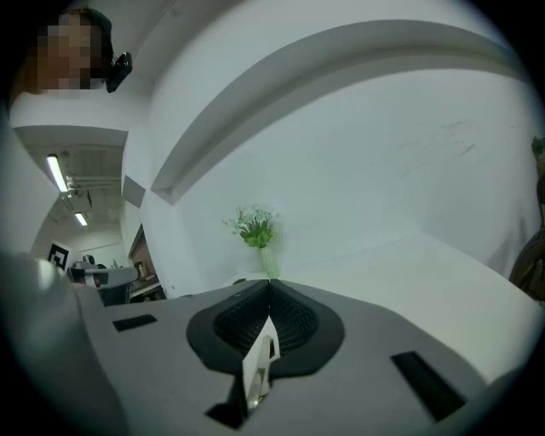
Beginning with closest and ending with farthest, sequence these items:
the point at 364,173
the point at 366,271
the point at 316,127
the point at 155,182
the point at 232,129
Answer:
the point at 366,271 < the point at 364,173 < the point at 316,127 < the point at 232,129 < the point at 155,182

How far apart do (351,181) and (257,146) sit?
1.330 feet

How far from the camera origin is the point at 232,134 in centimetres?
57.9

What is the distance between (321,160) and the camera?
419 millimetres

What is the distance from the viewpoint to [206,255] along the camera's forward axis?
788 millimetres

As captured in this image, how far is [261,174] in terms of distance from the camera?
20.88 inches

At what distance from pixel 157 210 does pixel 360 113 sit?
1368 millimetres

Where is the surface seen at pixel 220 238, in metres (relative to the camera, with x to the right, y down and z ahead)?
(-0.293, 0.120, 0.695)

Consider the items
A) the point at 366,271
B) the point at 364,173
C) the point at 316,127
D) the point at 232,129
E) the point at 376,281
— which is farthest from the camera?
the point at 232,129

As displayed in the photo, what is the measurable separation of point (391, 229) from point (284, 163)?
1.500 feet

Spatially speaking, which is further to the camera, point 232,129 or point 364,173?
point 232,129

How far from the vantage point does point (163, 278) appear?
2.737ft

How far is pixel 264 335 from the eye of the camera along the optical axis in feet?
0.733

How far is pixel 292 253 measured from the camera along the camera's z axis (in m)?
0.512

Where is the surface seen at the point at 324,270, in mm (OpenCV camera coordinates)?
(181, 186, 411)

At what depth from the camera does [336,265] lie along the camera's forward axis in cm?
40.6

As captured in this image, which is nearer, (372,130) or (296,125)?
(372,130)

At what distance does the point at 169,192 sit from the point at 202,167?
0.540m

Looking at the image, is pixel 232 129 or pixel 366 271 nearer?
pixel 366 271

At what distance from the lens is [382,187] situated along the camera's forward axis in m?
0.342

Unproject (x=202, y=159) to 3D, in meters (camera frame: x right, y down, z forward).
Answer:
(-0.430, -0.354, 0.702)

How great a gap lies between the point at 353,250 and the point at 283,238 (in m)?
0.274

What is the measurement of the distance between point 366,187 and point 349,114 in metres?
0.274
